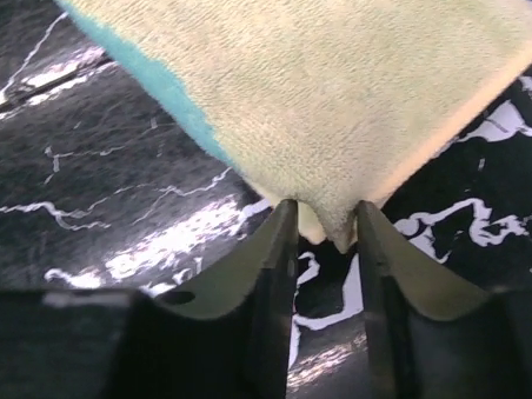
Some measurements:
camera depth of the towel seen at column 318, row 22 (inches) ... 6.2
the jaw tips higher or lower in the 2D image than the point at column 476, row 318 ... higher
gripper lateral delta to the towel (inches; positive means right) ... -0.1
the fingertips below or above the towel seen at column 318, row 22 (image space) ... below
